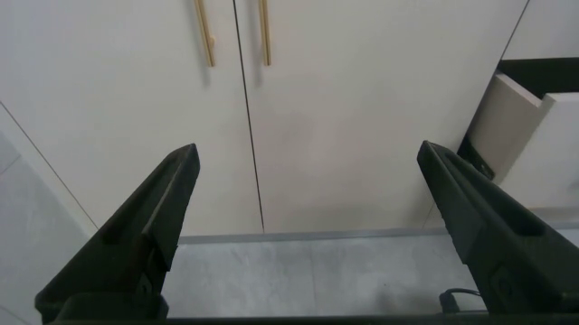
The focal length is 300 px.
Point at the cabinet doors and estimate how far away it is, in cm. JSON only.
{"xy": [363, 107], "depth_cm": 47.5}
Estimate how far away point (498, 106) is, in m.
0.476
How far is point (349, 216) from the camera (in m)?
0.664
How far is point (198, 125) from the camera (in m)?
0.486
